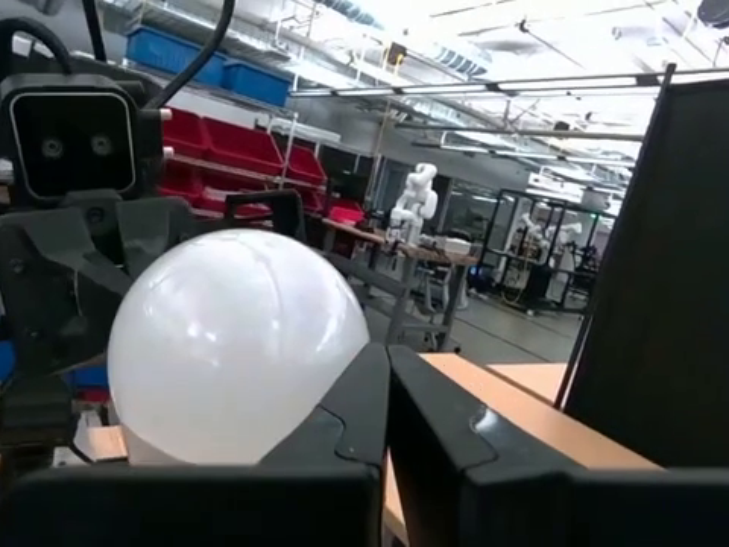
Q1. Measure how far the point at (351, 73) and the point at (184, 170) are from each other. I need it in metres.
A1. 2.81 meters

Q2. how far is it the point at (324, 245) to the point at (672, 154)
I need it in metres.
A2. 3.20 meters

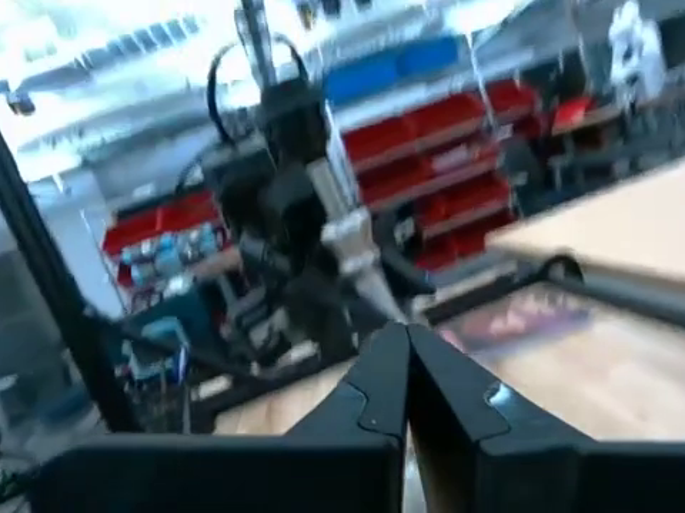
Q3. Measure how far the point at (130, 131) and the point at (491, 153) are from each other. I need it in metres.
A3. 3.32 meters

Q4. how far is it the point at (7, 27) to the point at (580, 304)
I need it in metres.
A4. 4.99 meters

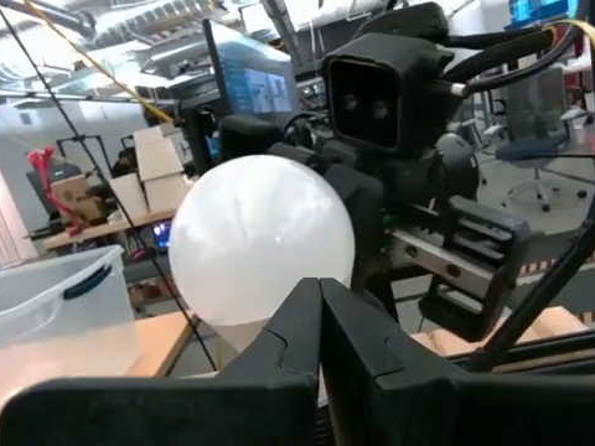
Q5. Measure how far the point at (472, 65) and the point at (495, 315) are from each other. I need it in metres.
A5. 0.12 meters

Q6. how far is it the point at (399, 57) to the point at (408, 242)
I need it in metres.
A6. 0.09 meters

